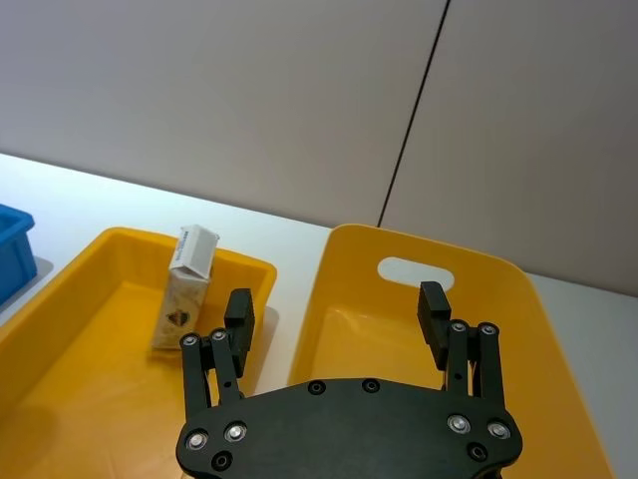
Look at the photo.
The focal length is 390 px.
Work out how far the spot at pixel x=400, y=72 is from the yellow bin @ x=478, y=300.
271 mm.
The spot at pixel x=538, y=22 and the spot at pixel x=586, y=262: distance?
349 mm.
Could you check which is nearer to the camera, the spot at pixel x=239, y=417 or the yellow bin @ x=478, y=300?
The spot at pixel x=239, y=417.
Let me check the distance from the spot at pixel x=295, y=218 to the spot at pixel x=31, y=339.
364 mm.
